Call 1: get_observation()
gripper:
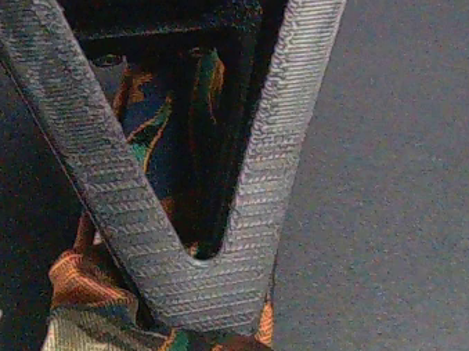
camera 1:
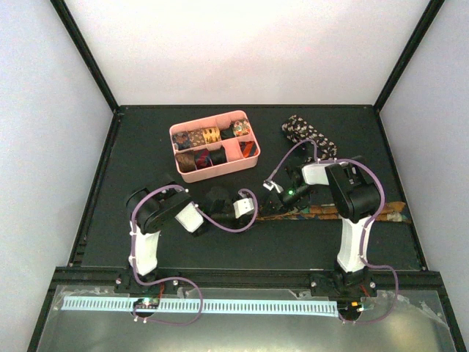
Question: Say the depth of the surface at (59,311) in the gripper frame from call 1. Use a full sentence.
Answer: In camera coordinates, the surface at (59,311) in the gripper frame from call 1 has a depth of 79 mm.

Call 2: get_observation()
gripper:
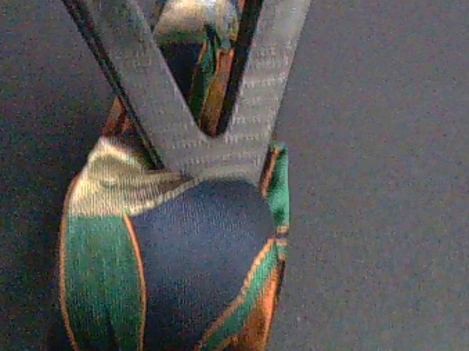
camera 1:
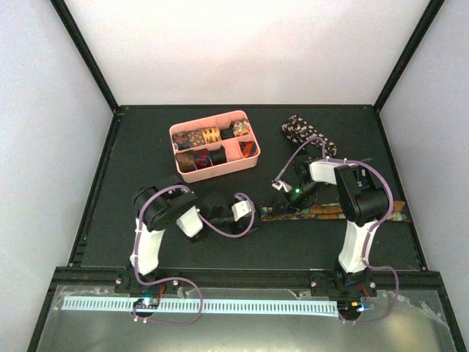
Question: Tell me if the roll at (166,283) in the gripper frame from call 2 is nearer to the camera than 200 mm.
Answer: Yes

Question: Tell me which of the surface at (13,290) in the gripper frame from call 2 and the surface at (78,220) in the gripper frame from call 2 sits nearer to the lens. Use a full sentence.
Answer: Of the surface at (13,290) in the gripper frame from call 2 and the surface at (78,220) in the gripper frame from call 2, the shallower in depth is the surface at (78,220) in the gripper frame from call 2.

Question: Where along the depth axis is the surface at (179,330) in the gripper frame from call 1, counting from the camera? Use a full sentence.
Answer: The surface at (179,330) in the gripper frame from call 1 appears at a camera distance of 83 mm.

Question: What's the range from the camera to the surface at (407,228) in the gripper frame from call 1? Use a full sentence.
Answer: The depth of the surface at (407,228) in the gripper frame from call 1 is 131 mm.

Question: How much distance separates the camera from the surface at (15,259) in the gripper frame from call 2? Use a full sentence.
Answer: Looking through the camera, the surface at (15,259) in the gripper frame from call 2 is about 119 mm away.

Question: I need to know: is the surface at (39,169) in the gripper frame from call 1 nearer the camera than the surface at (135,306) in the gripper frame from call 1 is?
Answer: No

